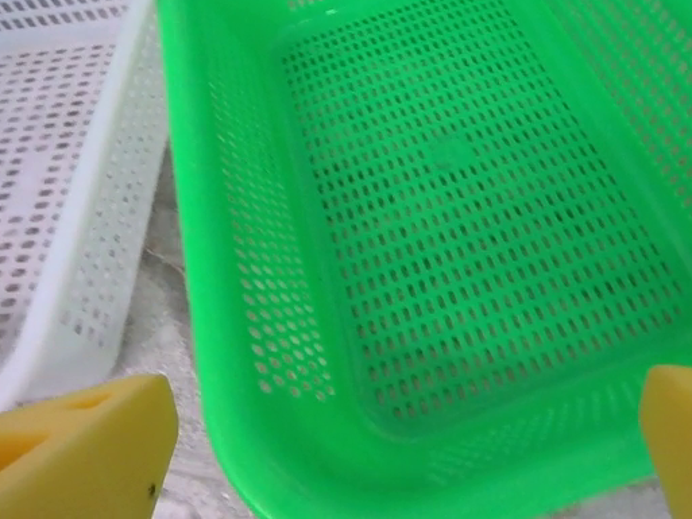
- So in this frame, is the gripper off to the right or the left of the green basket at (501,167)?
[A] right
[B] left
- B
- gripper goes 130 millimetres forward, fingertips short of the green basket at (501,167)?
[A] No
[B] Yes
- B
